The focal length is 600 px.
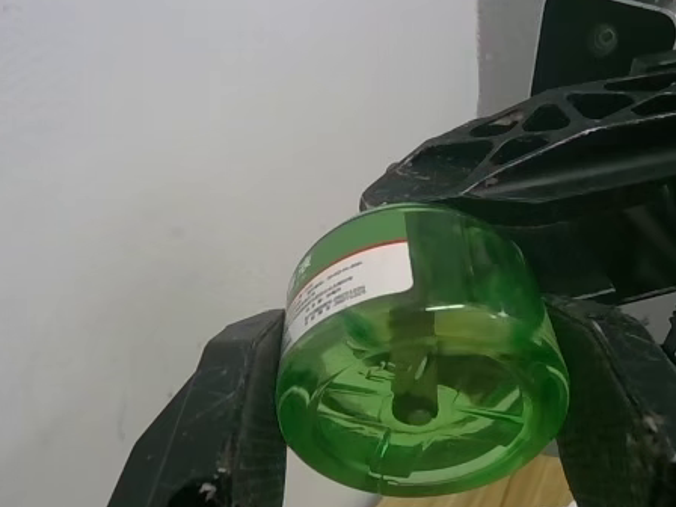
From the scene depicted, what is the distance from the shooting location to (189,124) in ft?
0.977

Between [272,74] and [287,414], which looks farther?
[272,74]

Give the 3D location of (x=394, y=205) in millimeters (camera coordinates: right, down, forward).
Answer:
(9, -7, 95)

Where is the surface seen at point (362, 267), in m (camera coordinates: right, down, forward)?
(0.004, 0.002, 0.086)

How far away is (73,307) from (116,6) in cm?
12.7

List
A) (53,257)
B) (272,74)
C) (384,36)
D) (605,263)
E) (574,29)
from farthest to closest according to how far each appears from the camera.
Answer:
1. (384,36)
2. (272,74)
3. (53,257)
4. (574,29)
5. (605,263)

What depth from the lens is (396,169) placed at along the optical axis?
0.109m

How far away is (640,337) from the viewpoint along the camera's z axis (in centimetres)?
7.7

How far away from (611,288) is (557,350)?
5.6 centimetres

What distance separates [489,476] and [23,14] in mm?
226

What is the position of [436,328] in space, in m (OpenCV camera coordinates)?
(0.013, 0.010, 0.077)

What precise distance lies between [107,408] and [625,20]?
0.238m

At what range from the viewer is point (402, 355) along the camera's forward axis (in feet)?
0.260

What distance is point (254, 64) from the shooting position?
341 mm

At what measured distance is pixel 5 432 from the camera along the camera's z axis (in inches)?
8.58

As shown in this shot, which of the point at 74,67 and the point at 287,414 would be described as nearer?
the point at 287,414

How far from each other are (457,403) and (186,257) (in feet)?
0.765

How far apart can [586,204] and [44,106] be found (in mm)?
209

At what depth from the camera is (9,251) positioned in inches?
8.67

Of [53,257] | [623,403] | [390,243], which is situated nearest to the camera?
[623,403]

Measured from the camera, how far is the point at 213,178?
0.314 metres

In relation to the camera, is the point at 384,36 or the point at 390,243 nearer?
the point at 390,243

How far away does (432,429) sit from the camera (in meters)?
0.087
